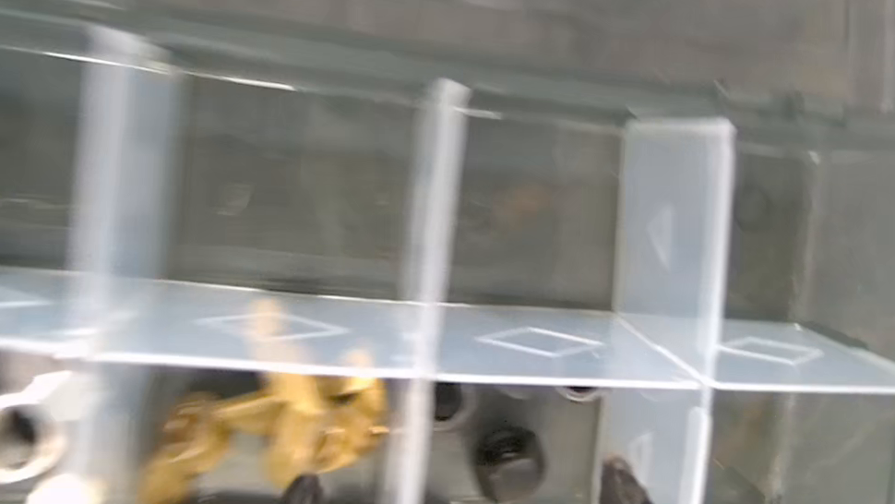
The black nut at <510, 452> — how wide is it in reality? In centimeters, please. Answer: 2.2 cm
